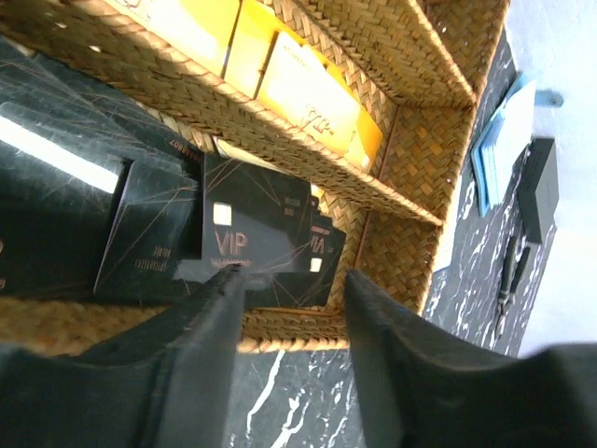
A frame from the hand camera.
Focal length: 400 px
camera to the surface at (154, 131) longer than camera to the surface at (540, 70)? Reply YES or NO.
NO.
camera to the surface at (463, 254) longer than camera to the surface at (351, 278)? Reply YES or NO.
YES.
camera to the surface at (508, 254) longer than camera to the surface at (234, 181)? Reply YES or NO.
YES.
